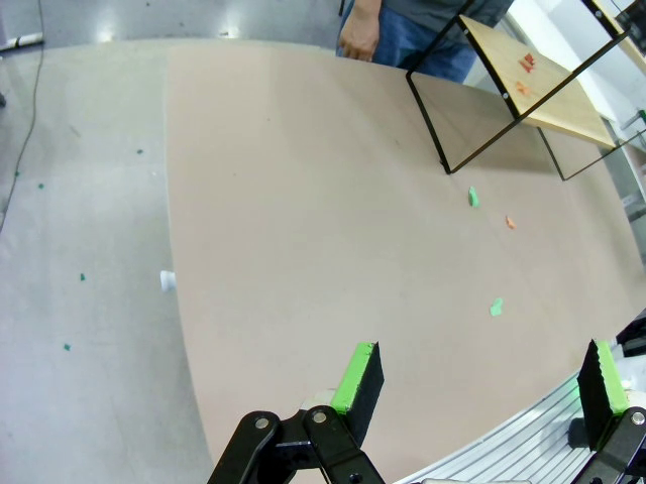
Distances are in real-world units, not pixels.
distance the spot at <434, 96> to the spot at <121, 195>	982 millimetres.
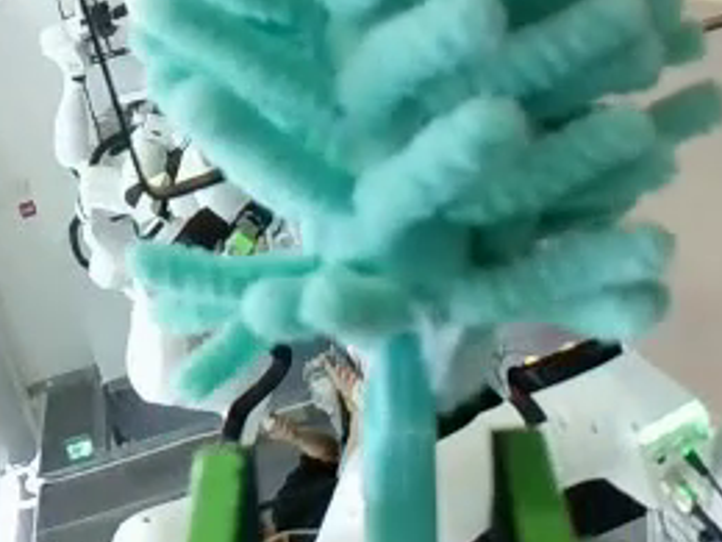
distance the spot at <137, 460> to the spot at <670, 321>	4929 millimetres.
